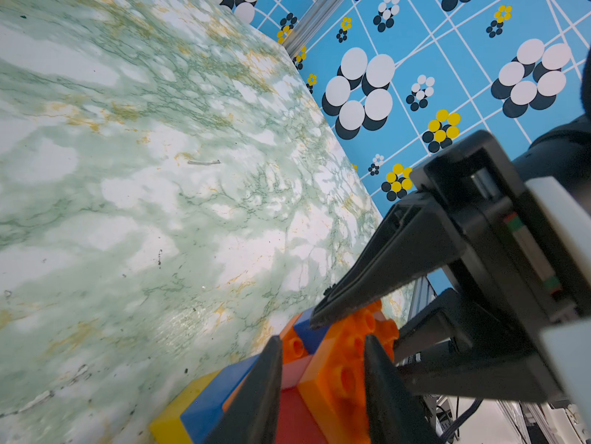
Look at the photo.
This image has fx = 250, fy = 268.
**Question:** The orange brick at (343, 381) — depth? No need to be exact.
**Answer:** 4 inches

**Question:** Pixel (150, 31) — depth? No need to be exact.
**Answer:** 12 inches

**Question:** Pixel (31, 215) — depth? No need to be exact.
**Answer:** 6 inches

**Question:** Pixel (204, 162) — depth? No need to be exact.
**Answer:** 11 inches

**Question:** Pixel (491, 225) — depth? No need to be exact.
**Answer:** 3 inches

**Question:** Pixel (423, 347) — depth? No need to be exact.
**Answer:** 5 inches

